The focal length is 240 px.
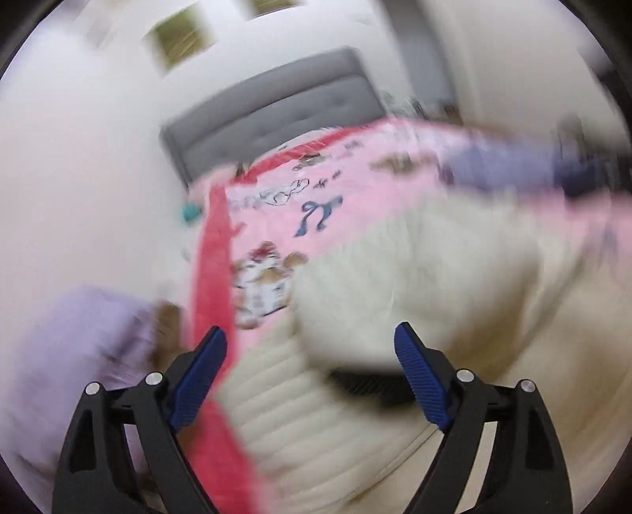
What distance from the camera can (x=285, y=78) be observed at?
1.31 meters

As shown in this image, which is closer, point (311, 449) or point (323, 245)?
point (311, 449)

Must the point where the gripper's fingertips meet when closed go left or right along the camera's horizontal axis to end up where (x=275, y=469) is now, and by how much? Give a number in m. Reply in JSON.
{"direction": "left", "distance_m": 0.033}

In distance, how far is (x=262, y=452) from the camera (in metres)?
0.17

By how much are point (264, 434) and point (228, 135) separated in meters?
1.67

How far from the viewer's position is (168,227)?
1070mm

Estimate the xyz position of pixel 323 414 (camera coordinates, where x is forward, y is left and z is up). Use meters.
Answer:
(0.198, -0.010, -0.141)

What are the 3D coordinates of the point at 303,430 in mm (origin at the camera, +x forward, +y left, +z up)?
(187, 9, -153)

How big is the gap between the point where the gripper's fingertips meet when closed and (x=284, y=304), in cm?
29.5

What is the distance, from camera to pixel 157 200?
1048 mm

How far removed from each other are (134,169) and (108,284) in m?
0.69

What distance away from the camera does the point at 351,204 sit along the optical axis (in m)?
0.62

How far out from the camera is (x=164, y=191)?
115.5 centimetres

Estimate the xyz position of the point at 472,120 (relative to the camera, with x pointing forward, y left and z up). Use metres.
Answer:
(1.976, -1.831, 1.657)

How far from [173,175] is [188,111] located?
0.50 m

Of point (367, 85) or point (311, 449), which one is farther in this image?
point (367, 85)

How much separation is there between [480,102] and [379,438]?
302.9 cm

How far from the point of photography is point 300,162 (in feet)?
3.65

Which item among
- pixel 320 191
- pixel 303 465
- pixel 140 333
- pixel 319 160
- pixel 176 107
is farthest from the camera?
pixel 176 107

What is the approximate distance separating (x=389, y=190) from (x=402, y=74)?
72.24 inches

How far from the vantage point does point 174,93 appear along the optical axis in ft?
3.91

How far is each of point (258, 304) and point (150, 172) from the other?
3.758 feet

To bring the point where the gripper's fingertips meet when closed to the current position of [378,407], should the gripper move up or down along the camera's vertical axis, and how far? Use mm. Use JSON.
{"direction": "down", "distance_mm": 99}

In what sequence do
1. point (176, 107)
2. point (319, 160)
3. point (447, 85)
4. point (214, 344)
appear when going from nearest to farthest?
point (214, 344) < point (319, 160) < point (176, 107) < point (447, 85)

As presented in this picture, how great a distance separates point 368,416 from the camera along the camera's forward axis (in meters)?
0.19

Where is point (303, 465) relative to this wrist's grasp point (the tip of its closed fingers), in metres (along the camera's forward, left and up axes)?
(0.029, 0.008, -0.141)

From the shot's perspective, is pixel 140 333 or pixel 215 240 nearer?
pixel 140 333
